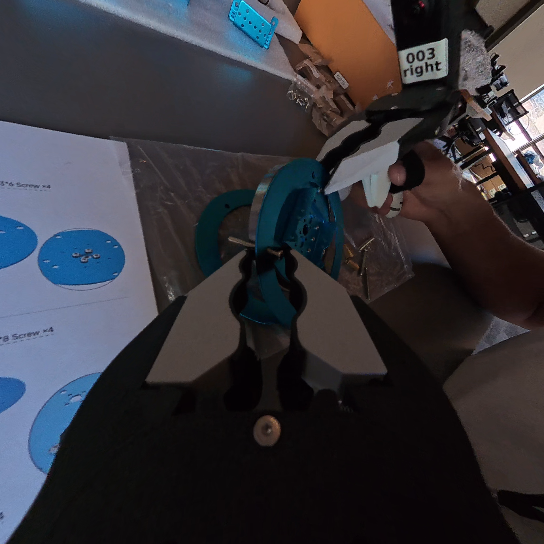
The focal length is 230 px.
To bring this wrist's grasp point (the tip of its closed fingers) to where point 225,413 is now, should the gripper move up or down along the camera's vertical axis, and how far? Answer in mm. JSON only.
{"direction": "down", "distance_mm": 47}

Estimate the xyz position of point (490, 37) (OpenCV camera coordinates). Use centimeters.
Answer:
(403.8, -432.6, 421.6)

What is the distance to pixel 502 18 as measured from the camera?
159.23 inches

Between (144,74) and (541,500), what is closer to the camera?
(541,500)

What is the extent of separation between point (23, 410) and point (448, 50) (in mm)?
354

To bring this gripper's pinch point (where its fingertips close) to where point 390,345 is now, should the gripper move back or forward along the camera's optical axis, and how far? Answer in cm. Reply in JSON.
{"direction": "back", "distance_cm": 7.9}

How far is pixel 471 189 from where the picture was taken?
0.891 ft

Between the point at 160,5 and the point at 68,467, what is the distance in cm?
35.6

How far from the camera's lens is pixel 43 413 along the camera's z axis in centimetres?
9.7

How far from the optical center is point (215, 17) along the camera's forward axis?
0.268 meters

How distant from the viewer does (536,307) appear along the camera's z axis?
12.71 inches

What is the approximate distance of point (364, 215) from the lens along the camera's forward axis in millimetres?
294

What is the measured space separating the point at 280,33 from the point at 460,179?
0.330 meters

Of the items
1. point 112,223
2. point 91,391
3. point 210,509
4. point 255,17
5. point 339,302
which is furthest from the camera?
point 255,17

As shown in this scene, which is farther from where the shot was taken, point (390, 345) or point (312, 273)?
point (312, 273)

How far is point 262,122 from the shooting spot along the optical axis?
0.825 feet

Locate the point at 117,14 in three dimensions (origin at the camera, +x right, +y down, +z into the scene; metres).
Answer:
(-0.133, -0.221, 0.196)

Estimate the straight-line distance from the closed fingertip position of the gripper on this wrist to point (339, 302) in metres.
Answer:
0.072

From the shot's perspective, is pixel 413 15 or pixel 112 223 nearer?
pixel 112 223

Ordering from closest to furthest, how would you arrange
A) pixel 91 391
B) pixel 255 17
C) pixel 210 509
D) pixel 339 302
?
pixel 210 509, pixel 91 391, pixel 339 302, pixel 255 17

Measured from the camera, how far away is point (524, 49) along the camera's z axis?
3.967 m

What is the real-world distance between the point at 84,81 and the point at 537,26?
7068 millimetres

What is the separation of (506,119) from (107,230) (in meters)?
5.202

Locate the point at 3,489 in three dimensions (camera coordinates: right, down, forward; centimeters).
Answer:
(-10.0, 8.1, 8.5)

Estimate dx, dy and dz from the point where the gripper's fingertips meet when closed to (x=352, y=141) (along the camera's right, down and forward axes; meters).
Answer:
(0.073, -0.104, 0.053)

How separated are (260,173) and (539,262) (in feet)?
1.275

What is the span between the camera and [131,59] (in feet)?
0.616
